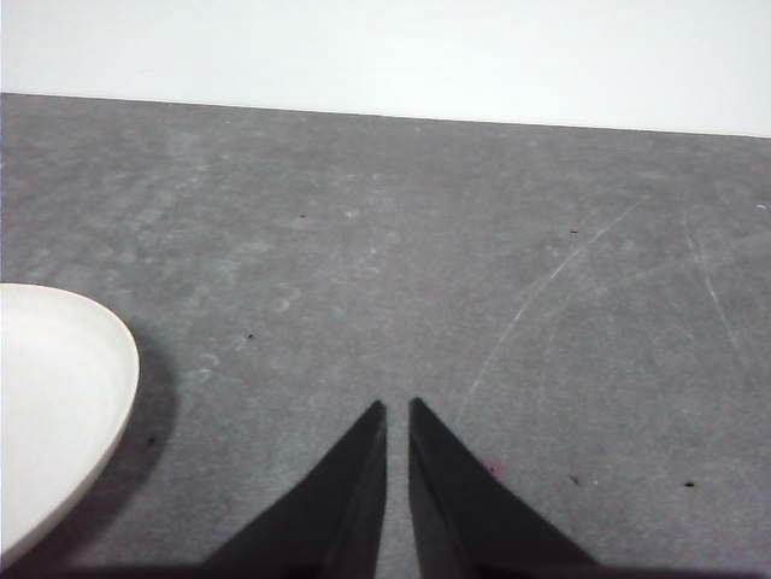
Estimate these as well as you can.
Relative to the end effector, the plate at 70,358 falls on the left.
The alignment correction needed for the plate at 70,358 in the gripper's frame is 16.9 cm to the left and 6.5 cm down.
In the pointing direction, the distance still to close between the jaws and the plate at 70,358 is 14.7 cm.
